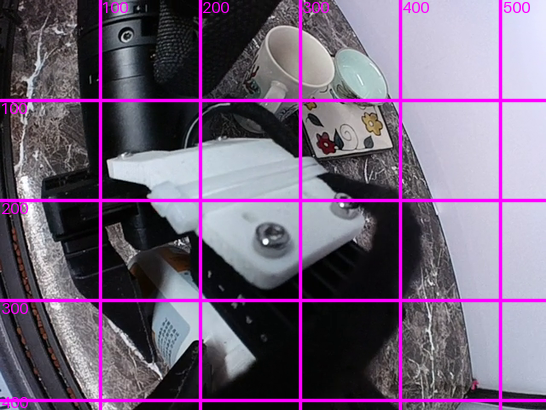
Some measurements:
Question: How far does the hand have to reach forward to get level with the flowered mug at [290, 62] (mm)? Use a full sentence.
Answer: The approach-axis offset between the TCP and the flowered mug at [290, 62] is 325 millimeters.

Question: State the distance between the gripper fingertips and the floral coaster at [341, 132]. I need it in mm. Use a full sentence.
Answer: Right now, the floral coaster at [341, 132] is 441 millimeters from the gripper tips.

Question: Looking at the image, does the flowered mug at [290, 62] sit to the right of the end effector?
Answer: Yes.

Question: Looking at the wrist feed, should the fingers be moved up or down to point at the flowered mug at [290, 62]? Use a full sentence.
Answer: In the gripper's camera frame, the direction toward the flowered mug at [290, 62] is up.

